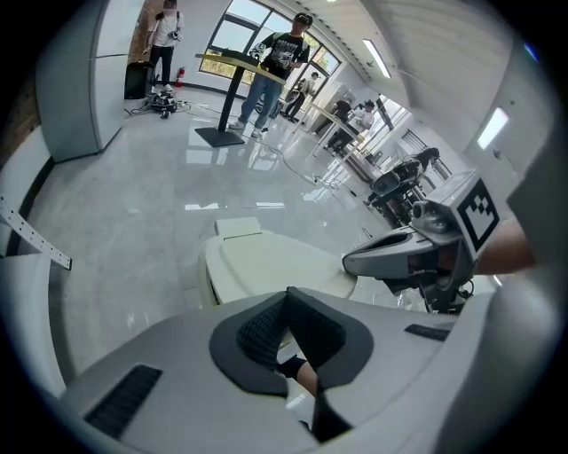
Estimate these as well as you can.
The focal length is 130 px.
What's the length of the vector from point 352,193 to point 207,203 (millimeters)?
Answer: Looks like 2155 mm.
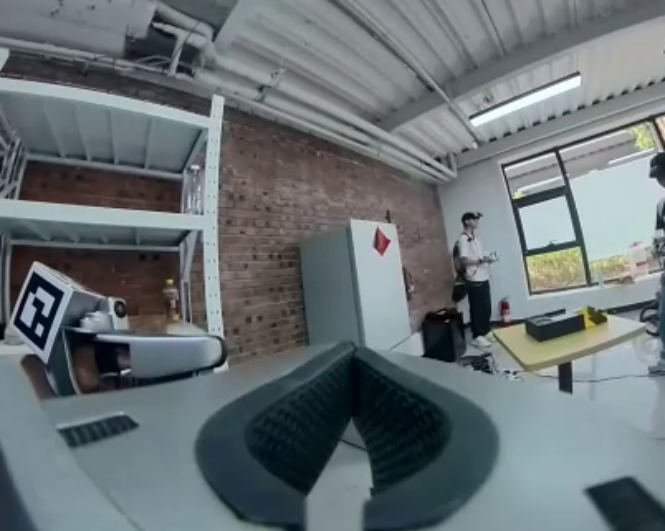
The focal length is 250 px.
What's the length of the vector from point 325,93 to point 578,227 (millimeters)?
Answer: Looks like 3936 mm.
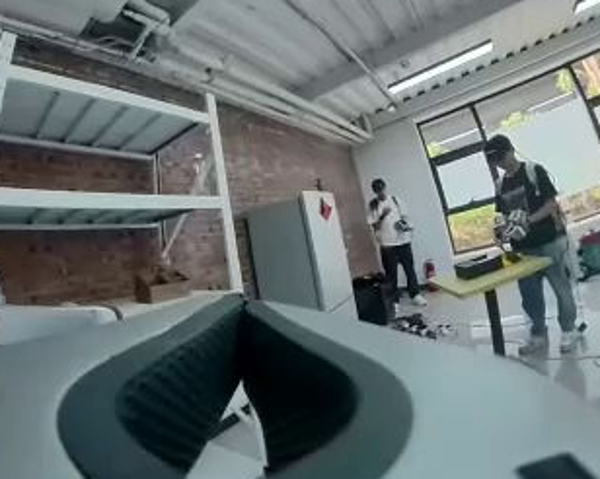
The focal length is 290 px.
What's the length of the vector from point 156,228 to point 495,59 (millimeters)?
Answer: Looks like 4887 mm.
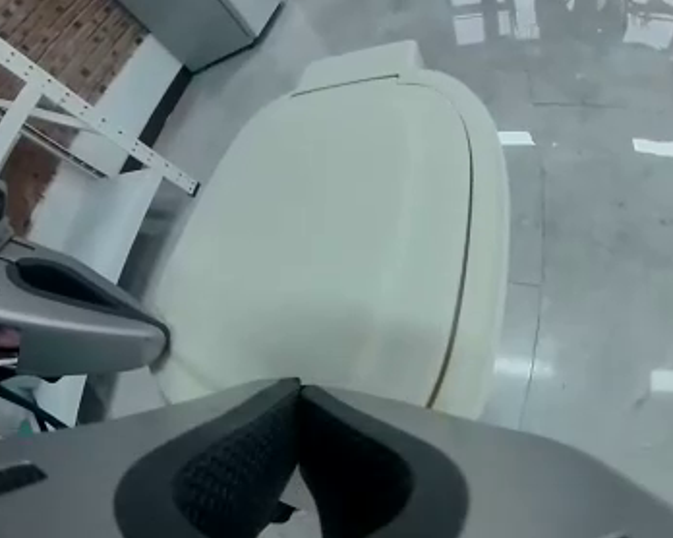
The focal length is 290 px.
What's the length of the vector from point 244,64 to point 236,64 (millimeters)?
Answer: Looks like 73 mm.
